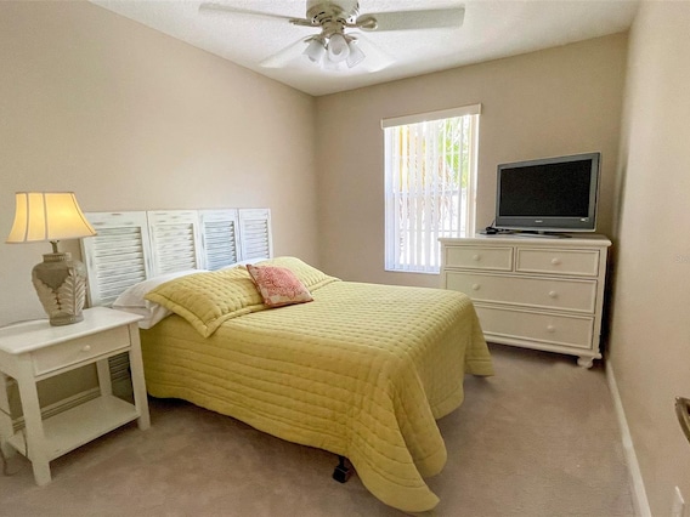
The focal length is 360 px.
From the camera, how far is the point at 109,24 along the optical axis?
2160 millimetres

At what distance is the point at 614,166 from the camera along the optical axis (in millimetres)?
2886

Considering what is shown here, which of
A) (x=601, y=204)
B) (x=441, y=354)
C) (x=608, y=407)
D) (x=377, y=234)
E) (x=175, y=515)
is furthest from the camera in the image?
(x=377, y=234)

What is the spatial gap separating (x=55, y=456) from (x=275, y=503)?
3.40ft

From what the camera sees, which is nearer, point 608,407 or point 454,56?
point 608,407

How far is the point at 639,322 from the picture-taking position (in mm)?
1680

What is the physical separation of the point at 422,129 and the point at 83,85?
278cm

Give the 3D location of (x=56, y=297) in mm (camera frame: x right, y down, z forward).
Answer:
(-1422, 194, 1689)

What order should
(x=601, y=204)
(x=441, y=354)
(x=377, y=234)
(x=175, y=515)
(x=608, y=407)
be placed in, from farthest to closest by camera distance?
(x=377, y=234), (x=601, y=204), (x=608, y=407), (x=441, y=354), (x=175, y=515)

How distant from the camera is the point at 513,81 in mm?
3125

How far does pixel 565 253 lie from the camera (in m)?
2.58

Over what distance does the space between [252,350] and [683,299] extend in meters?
1.60

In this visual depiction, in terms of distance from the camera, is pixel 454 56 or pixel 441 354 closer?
pixel 441 354

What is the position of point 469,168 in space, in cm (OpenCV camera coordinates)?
(115, -84, 339)

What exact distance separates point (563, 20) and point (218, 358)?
312cm

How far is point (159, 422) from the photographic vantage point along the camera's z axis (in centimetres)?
200

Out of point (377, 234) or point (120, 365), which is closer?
point (120, 365)

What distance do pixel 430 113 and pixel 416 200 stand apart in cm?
84

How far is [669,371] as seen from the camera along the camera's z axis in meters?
1.17

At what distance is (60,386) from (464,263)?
2897 mm

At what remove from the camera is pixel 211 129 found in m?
2.85

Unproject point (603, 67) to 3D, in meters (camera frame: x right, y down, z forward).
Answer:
(1.96, -1.46, 2.82)

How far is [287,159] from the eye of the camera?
146 inches
